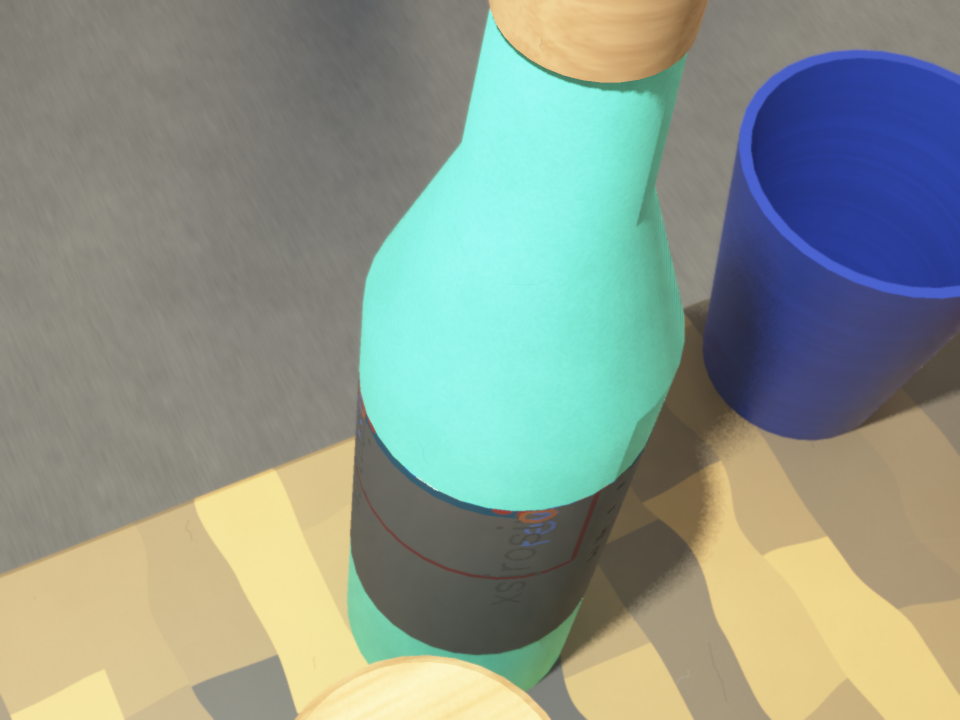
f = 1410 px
Depth of the cup at 860,207 from the viewer? Use a full sentence.
=> Measured from the camera, the cup at 860,207 is 0.413 m away.
is the surface at 304,303 closer than 3 m to the camera
Reply YES or NO.
=> YES
Judging from the image, how far is the surface at 454,581 from the cup at 860,207? Use a full sentence.
=> A straight line from the surface at 454,581 to the cup at 860,207 would be 0.189 m long.
I need the depth offset of the surface at 746,248 relative to the surface at 454,581, please. Use a full sentence.
=> Along the optical axis, the surface at 746,248 is offset behind the surface at 454,581 by 0.065 m.
Let me know the depth of the surface at 606,563. Use a full sentence.
=> The z-distance from the camera to the surface at 606,563 is 0.388 m.
How far into the scene is the surface at 536,175, counting from the camera? Use a full sentence.
=> The surface at 536,175 has a depth from the camera of 0.208 m.
Give the depth of the surface at 343,312 relative to the camera. Use a full sentence.
=> From the lens, the surface at 343,312 is about 1.216 m away.
The surface at 491,245 — depth? Use a full sentence.
=> Looking through the camera, the surface at 491,245 is about 0.223 m away.
